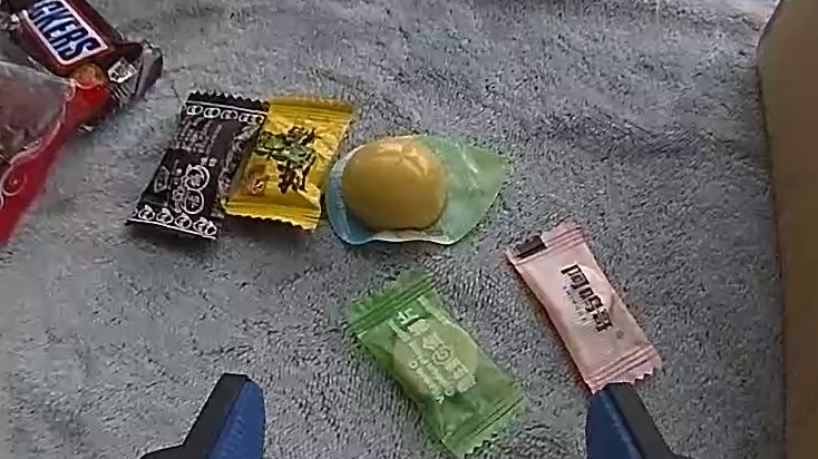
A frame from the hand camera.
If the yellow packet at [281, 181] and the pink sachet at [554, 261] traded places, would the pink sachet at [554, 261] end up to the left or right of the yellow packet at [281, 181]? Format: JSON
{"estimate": "left"}
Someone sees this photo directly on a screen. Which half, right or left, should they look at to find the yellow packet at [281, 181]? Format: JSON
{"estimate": "left"}
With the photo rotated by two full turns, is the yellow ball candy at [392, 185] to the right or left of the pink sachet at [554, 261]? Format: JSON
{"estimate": "left"}
